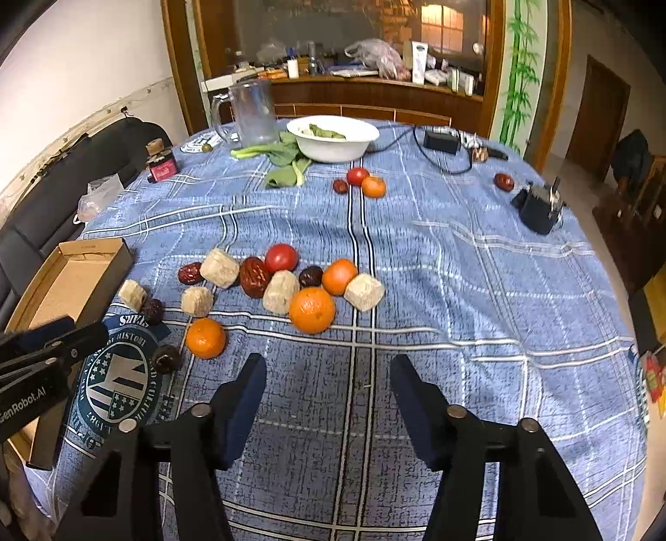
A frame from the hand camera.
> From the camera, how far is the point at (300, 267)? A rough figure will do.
Approximately 260 millimeters
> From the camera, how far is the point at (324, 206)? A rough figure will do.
Approximately 329 millimeters
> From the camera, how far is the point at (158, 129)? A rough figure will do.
Approximately 1034 millimeters
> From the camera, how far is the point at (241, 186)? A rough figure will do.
Approximately 378 millimeters
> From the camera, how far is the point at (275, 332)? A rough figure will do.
Approximately 212 millimeters
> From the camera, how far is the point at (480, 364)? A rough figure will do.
Approximately 176 millimeters
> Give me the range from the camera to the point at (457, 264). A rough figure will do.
Approximately 232 millimeters
